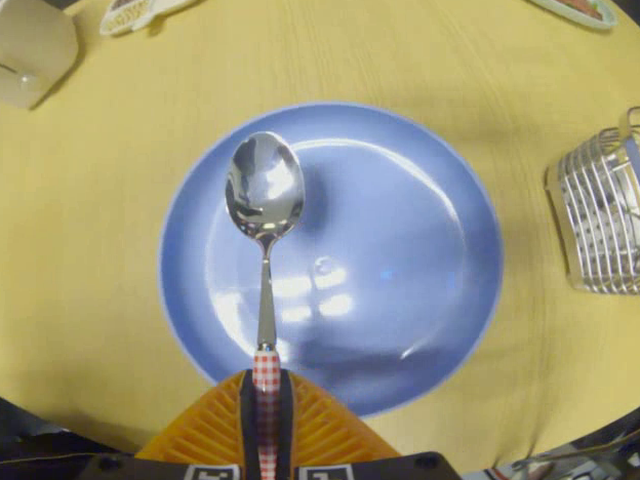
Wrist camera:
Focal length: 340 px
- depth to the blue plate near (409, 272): 20.3 cm
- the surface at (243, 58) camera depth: 25.3 cm
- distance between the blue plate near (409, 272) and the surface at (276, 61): 22.1 cm
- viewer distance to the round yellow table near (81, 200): 26.1 cm
